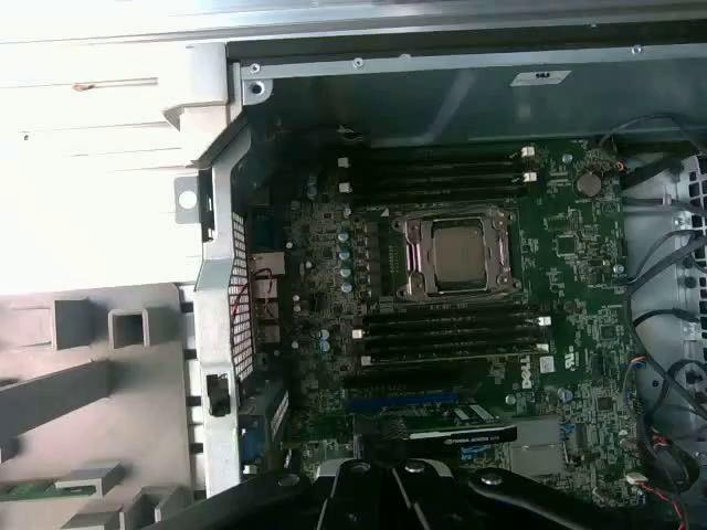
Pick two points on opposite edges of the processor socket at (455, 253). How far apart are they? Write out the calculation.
True span: about 8.3 cm
Edges: (407, 256), (508, 250)
Apparent span = sqrt((508 - 407)^2 + (256 - 250)^2) = 101 px
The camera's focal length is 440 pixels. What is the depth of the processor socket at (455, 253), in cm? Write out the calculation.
Depth = focal length * true span / apparent span = 440 * 8.3 / 101 = 36.2 cm
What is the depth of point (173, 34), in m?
0.379
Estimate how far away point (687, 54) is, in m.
0.218
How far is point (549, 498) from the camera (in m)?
0.100
